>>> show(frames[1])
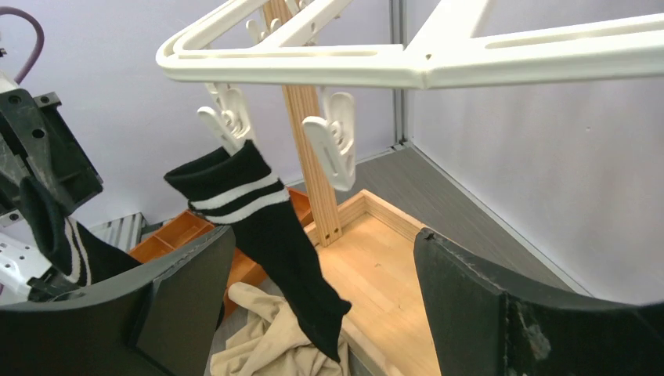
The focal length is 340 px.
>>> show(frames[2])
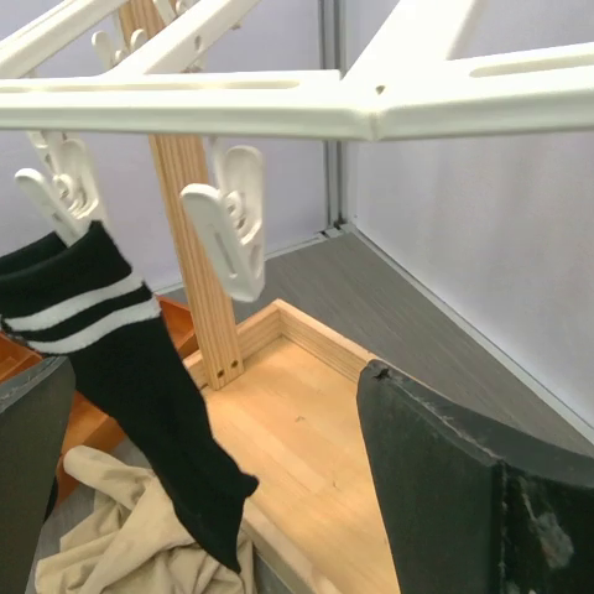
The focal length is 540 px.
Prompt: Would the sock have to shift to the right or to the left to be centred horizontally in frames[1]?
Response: Right.

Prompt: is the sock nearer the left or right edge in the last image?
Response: Left.

